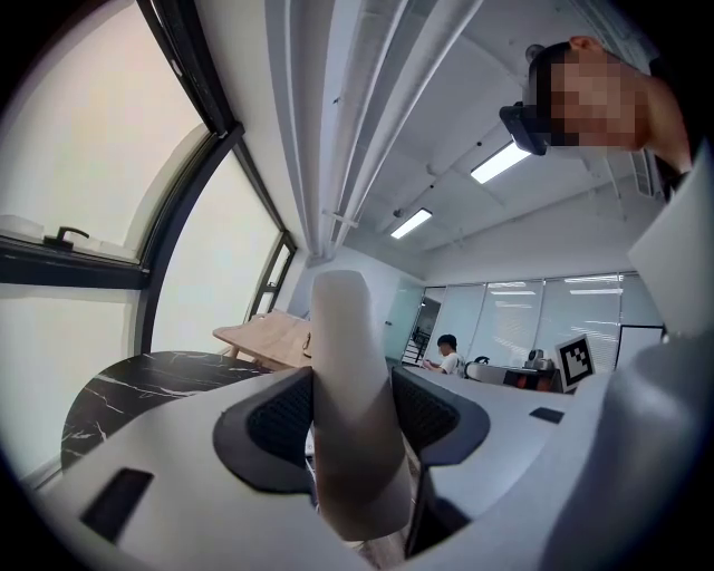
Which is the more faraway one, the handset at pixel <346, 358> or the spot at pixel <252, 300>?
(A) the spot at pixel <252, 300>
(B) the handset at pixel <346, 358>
A
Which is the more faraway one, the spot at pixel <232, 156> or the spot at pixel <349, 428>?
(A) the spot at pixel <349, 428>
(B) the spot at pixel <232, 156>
B
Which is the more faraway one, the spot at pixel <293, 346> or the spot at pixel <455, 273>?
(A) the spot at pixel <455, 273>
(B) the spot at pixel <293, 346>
A
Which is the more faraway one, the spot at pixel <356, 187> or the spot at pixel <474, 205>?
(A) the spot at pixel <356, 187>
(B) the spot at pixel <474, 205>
B
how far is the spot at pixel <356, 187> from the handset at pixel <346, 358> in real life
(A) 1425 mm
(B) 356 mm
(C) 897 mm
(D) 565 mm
A
